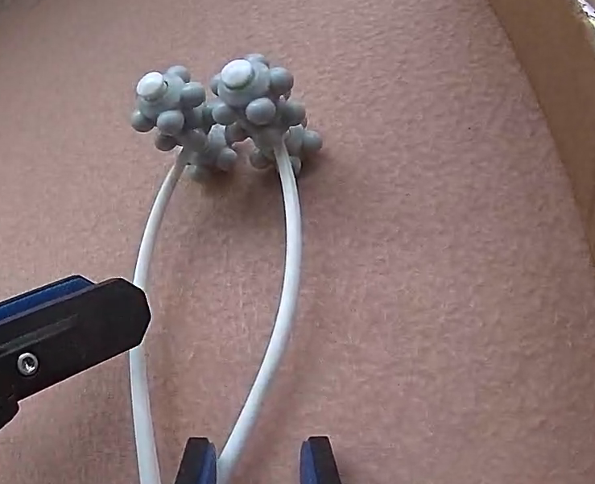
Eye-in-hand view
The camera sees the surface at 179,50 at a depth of 20.6 centimeters.
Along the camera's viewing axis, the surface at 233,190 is 16.5 centimeters out.
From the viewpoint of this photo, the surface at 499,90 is 14.6 centimeters away.
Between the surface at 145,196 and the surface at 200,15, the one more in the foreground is the surface at 145,196.
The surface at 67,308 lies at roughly 10.5 centimeters from the camera.
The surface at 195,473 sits 9.3 centimeters from the camera.
